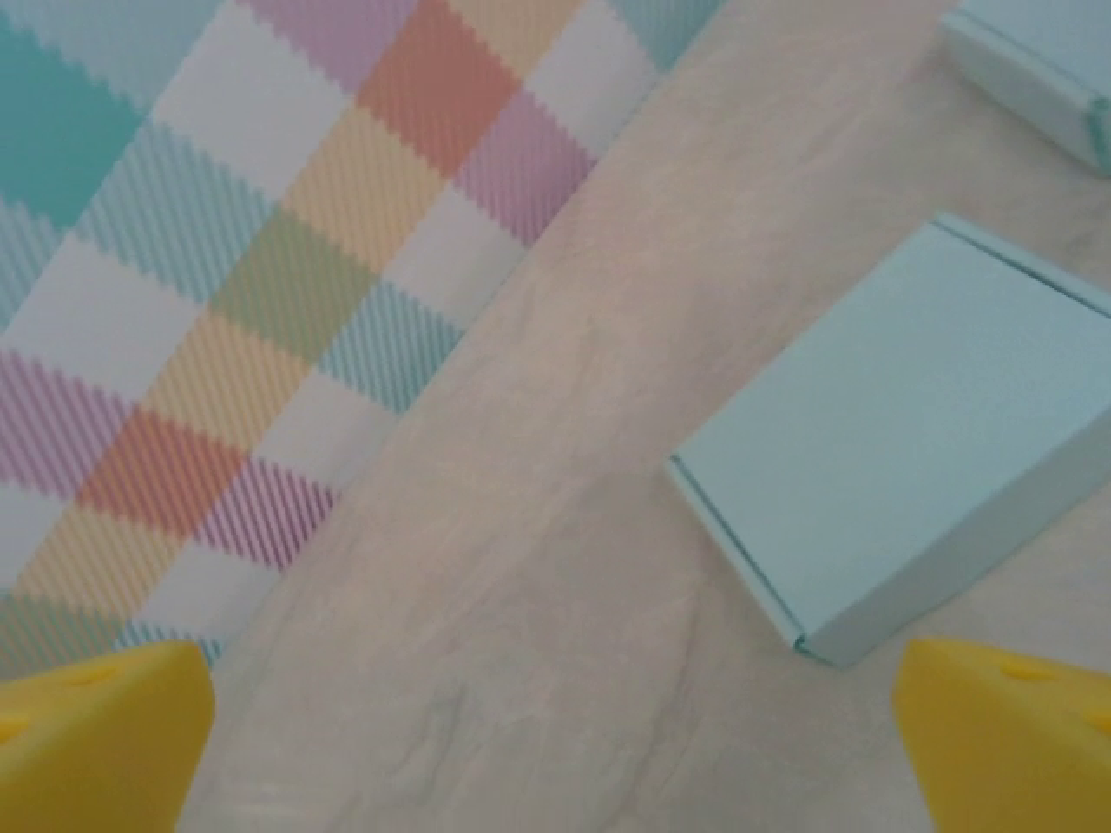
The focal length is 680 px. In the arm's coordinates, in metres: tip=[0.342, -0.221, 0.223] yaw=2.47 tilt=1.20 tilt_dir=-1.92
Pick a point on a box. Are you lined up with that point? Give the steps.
Box: at (903, 452)
Where the gripper would land if it went straight down: (950, 811)
Error right in the image ≈ 0.030 m (measured in the arm's xy plane; from this camera angle, the point appears left of the landing spot)
Error up in the image ≈ 0.105 m
Image right, in the arm's axes = (cos(yaw), sin(yaw)) = (cos(2.47), sin(2.47)) = (-0.783, 0.622)
Image up, in the arm's axes = (-sin(yaw), cos(yaw)) = (-0.622, -0.783)
Move = error right * image right + error up * image up = 0.030 * (-0.783, 0.622) + 0.105 * (-0.622, -0.783) = (-0.089, -0.064) m
Goal = tip + move = (0.342, -0.221) + (-0.089, -0.064) = (0.253, -0.285) m
Length of the move = sqrt((-0.089)^2 + (-0.064)^2) = 0.110 m
Lined up (within 0.02 m)? 0.110 >= 0.02, so no
